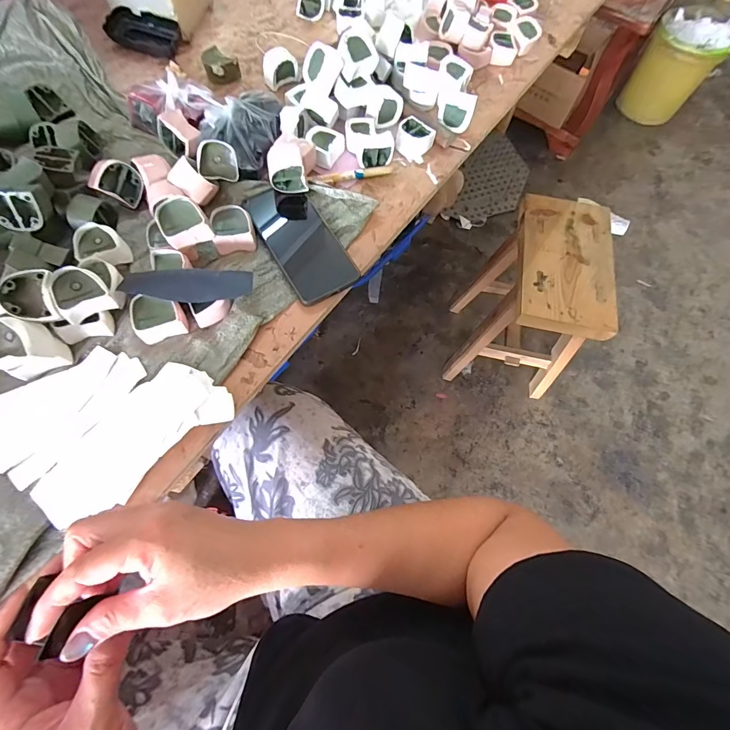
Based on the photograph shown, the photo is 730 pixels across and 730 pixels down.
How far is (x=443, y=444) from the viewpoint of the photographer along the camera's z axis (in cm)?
110.1

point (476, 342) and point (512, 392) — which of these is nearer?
point (476, 342)

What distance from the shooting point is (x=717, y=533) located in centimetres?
102.9

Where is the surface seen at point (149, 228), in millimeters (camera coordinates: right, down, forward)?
(-238, -151, 432)

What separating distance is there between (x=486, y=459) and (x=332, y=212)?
84.3cm

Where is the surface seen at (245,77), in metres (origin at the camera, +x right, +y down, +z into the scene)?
(-0.179, -0.431, 0.584)

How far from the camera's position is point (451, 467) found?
3.536ft

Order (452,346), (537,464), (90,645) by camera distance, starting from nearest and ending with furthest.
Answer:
(90,645) → (537,464) → (452,346)

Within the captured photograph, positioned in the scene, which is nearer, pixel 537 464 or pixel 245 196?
pixel 245 196

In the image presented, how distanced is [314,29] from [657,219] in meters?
1.425

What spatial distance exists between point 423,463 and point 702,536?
29.67 inches

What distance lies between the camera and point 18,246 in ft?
1.320

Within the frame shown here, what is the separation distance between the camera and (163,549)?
0.771ft

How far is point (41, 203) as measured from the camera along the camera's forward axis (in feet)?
1.319

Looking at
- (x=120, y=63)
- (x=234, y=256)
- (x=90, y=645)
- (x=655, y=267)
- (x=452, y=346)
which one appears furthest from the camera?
(x=655, y=267)

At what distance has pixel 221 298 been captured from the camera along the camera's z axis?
0.412m

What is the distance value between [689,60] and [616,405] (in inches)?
52.28

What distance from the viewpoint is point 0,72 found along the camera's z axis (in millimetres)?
526

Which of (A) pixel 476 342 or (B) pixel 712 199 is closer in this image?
(A) pixel 476 342

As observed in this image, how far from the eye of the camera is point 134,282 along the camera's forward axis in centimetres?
42.6

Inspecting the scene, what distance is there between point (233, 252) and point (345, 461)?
0.297 metres

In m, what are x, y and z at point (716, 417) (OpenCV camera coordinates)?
(1.047, 0.157, 1.161)

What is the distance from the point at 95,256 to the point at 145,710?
506 millimetres
